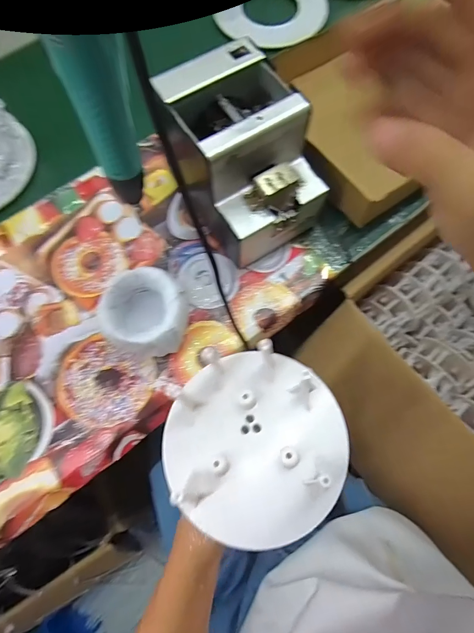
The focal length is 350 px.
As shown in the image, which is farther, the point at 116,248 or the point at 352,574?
the point at 116,248

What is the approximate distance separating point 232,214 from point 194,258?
95 mm

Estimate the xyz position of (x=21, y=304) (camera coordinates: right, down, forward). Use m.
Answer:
(-0.272, -0.015, 0.443)

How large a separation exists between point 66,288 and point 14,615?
22.22 inches

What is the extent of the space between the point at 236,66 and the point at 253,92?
48mm

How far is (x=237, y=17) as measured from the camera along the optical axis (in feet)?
1.94

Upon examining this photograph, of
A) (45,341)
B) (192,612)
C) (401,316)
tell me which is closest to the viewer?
(192,612)

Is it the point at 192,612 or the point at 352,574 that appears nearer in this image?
the point at 192,612

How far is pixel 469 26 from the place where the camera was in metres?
0.14

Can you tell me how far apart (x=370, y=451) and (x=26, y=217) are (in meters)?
0.61

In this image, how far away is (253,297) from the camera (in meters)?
0.44

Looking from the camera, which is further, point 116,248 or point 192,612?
point 116,248

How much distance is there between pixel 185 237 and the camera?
0.47 m

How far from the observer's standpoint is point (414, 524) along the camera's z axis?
0.46 meters

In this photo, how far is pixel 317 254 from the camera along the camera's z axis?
1.498 ft

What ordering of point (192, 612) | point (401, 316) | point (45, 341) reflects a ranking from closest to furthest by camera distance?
point (192, 612)
point (45, 341)
point (401, 316)

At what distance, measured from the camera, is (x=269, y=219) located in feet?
1.27

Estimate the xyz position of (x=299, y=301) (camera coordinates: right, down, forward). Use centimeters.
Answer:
(7.9, -1.8, 44.2)

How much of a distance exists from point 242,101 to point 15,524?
1.751ft

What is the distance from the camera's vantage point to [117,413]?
15.61 inches

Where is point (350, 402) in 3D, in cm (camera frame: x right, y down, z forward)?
(18.2, 13.8, 56.1)

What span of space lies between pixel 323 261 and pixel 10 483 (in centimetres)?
44.0

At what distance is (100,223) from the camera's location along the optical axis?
1.578ft
